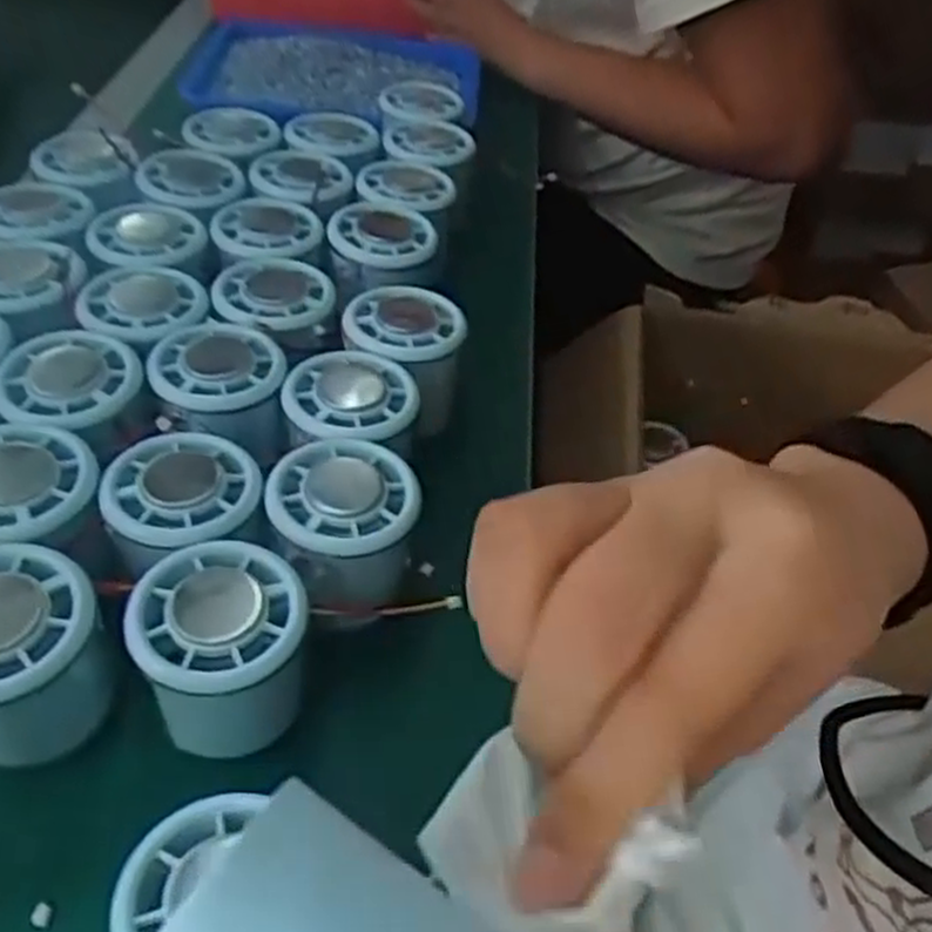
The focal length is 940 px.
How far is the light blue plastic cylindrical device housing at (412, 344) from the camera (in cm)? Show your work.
Edge pixels: (418, 287), (419, 436)
Actual size ≈ 7.2 cm
Size in the image = √((419 - 418)² + (436 - 287)²) = 149 px
Distance from the camera = focal length × actual size / size in the image = 940 × 7.2 / 149 = 45.4 cm
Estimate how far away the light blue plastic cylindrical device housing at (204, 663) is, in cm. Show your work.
Edge pixels: (215, 541), (215, 758)
Actual size ≈ 7.5 cm
Size in the image = 758 - 541 = 217 px
Distance from the camera = focal length × actual size / size in the image = 940 × 7.5 / 217 = 32.5 cm
